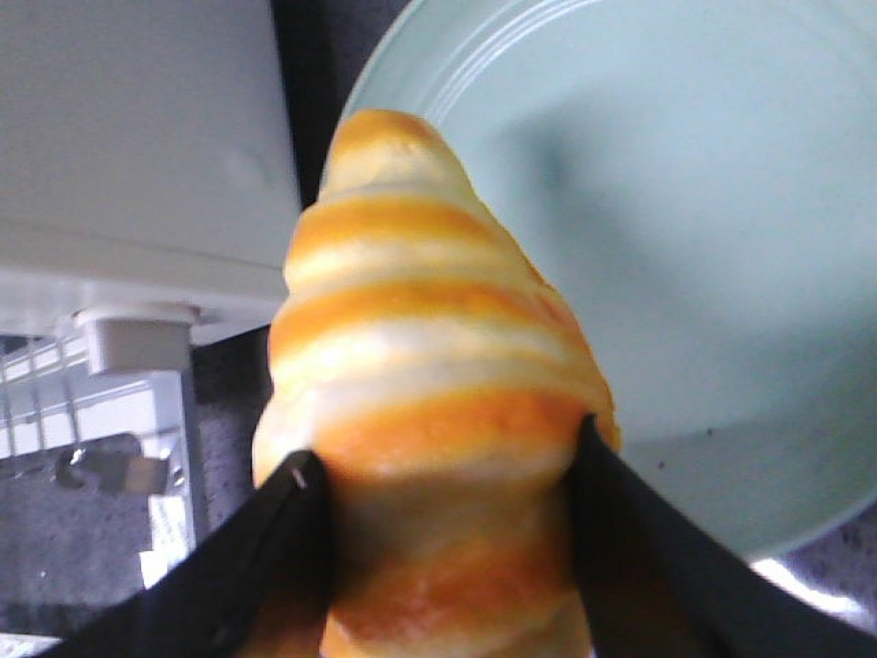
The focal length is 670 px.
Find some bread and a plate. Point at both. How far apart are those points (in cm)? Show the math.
Bread: pixel (433, 369), depth ≈ 10.1 cm
Plate: pixel (674, 151), depth ≈ 20.0 cm
Gap in the image plane ≈ 9.1 cm
Depth gap = 20.0 − 10.1 = 9.9 cm
Straight-line distance = √(gap in the image plane² + depth gap²) = √(9.1² + 9.9²) = 13.4 cm
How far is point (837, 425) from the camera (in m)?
0.161
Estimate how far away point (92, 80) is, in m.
0.187
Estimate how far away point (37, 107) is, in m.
0.172
